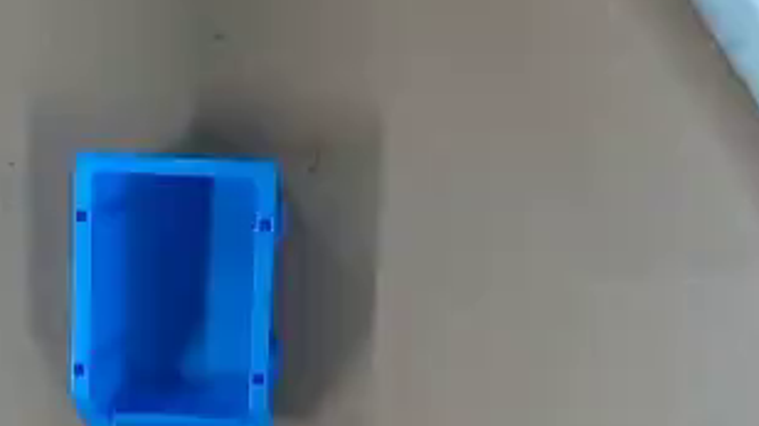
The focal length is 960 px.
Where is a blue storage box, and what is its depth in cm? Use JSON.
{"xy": [178, 235], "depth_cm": 60.4}
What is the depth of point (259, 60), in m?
0.596
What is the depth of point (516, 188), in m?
0.603
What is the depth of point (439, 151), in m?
0.601
